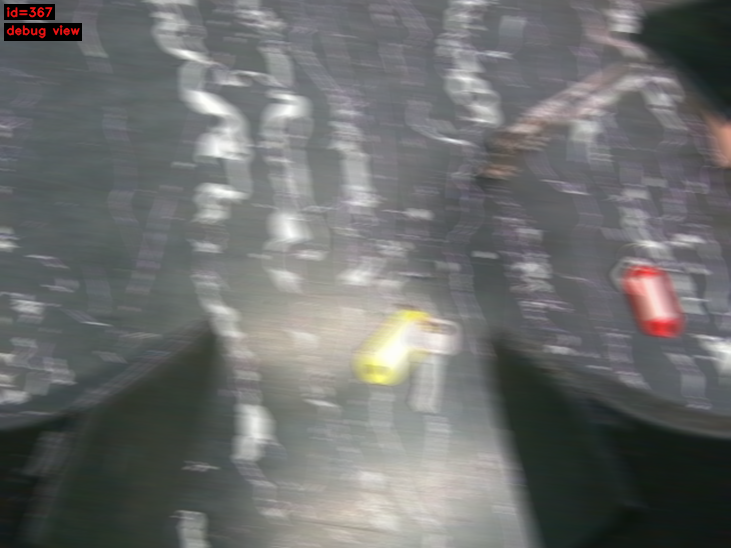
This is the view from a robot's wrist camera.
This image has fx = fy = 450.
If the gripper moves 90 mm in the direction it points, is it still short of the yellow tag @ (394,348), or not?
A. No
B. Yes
A. No
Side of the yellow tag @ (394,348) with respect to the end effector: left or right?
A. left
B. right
B. right
